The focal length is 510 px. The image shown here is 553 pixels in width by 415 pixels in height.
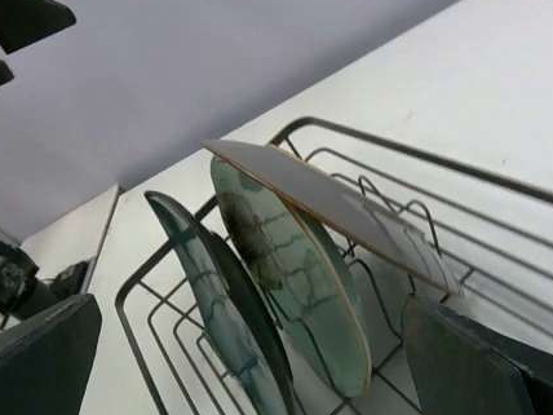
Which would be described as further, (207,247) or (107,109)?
(107,109)

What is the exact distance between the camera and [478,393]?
97 millimetres

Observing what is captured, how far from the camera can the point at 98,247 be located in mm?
784

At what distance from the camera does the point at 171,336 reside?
21.49 inches

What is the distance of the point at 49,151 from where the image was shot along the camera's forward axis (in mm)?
895

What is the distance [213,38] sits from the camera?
0.773 metres

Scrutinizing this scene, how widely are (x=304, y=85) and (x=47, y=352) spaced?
760 mm

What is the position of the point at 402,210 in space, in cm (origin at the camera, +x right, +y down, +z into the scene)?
(11.8, 0.3, 48.6)

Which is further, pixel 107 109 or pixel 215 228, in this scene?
pixel 107 109

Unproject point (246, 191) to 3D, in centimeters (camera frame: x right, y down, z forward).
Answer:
(-2.2, -1.1, 35.8)

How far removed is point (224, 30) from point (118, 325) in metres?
0.451

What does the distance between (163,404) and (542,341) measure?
334mm

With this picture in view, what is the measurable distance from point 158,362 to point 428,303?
455mm

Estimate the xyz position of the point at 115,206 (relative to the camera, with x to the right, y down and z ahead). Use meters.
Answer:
(-0.279, -0.002, 0.870)

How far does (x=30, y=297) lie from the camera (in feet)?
2.227

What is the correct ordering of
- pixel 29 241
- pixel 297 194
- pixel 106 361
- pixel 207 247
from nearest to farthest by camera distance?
pixel 297 194, pixel 207 247, pixel 106 361, pixel 29 241

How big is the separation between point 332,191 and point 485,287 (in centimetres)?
17.2

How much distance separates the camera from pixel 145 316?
1.956 ft

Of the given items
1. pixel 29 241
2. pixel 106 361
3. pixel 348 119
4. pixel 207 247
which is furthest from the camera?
pixel 29 241

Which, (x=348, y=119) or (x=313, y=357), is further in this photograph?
(x=348, y=119)

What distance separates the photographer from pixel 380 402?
364mm

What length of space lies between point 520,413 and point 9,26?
0.418 m

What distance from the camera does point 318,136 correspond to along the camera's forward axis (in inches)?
25.87
